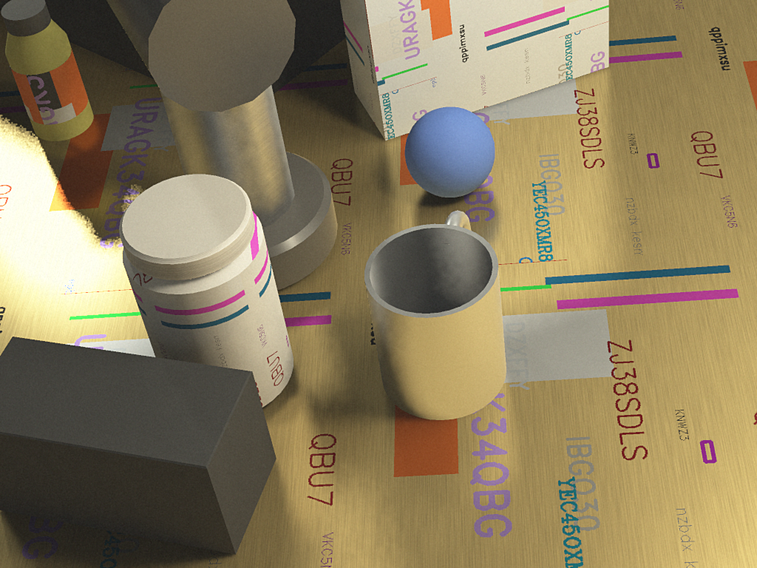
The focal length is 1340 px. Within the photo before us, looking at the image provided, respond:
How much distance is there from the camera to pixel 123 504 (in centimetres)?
67.7

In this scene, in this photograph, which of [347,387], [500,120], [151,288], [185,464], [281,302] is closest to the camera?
[185,464]

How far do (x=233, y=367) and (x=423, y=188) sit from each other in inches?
7.76

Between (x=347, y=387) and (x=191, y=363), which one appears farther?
(x=347, y=387)

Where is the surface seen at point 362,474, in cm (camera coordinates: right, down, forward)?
(-0.8, 10.0, 70.8)

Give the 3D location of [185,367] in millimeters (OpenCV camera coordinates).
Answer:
(-98, 42, 679)

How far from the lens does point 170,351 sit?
2.323ft

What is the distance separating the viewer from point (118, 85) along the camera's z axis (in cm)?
99.1

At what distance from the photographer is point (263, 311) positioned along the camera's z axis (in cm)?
70.6

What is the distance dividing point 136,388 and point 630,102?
0.411m

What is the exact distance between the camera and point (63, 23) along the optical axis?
1.028 meters

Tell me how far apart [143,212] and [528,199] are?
0.878ft

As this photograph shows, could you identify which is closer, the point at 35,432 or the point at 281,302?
the point at 35,432

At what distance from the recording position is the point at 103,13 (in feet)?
3.217

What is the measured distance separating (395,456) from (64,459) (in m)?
0.172

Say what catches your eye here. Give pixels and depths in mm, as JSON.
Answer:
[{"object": "ball", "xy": [449, 151], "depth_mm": 817}, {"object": "mug", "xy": [443, 345], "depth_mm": 686}]

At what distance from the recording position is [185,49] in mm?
690

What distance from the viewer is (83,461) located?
25.91 inches
